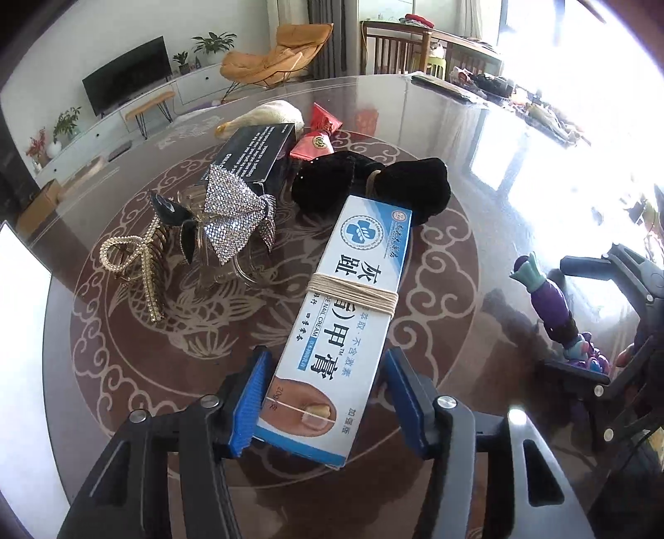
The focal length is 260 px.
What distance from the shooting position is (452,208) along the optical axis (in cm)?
18.8

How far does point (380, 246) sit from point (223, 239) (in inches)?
2.98

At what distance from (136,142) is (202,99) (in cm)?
76.5

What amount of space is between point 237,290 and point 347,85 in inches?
18.46

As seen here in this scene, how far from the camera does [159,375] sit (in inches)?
4.85

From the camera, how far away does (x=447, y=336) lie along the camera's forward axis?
13.3 centimetres

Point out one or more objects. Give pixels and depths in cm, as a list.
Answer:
- black velvet pouch (369, 187): 15.4 cm
- white pouch (270, 116): 21.0 cm
- black carton (257, 158): 17.1 cm
- red sachet (320, 137): 20.4 cm
- rhinestone bow (233, 216): 10.8 cm

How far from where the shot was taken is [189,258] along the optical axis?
10.7 cm

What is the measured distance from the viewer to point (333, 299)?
0.373ft

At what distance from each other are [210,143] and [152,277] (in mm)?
225

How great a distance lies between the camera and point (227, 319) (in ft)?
0.467

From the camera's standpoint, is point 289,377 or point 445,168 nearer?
point 289,377

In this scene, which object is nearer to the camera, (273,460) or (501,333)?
(273,460)

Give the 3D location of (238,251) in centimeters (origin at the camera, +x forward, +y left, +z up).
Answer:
(11.5, 4.1, 1.7)

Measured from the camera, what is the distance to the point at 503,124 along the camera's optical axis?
32.1cm

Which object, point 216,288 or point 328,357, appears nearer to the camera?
point 328,357

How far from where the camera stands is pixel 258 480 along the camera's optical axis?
96 millimetres

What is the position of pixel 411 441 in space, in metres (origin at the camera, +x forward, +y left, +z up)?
(0.070, -0.028, -0.051)
